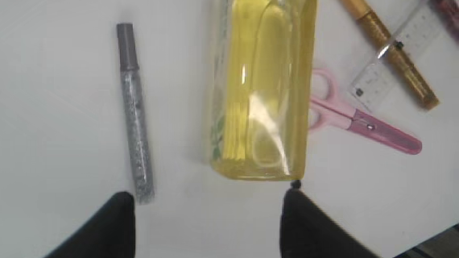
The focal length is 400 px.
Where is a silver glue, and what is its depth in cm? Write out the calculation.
Location: (134, 113)
Edges: (123, 22), (145, 202)
Apparent size = √((145 - 123)² + (202 - 22)²) = 181 px
Real size ≈ 12.9 cm
Depth = focal length · real size / apparent size = 400 · 12.9 / 181 = 28.5 cm
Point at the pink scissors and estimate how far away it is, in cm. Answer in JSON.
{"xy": [362, 124], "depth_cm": 31.6}
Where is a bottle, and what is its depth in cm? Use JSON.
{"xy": [266, 72], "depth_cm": 24.9}
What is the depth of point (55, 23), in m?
0.28
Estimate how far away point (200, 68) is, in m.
0.30
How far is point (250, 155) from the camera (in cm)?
25.1
